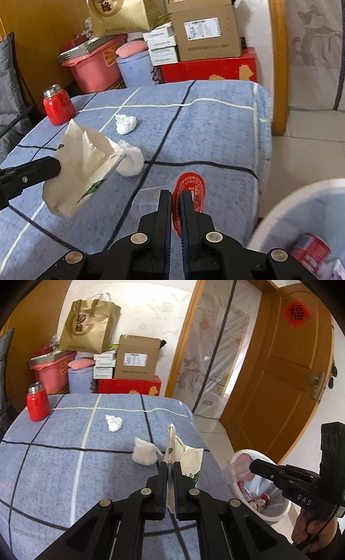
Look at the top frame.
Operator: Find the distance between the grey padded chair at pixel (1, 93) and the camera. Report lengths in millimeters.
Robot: About 557 mm.
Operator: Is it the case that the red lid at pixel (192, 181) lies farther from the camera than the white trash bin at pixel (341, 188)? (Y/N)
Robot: N.
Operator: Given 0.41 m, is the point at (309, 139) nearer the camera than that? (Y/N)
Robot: N.
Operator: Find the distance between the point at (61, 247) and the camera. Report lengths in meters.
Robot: The camera is 0.214 m from the point at (61, 247).
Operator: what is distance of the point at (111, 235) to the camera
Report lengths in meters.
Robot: Around 0.222 m.
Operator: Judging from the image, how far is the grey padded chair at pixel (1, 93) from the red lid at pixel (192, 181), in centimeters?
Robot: approx 78.6 cm
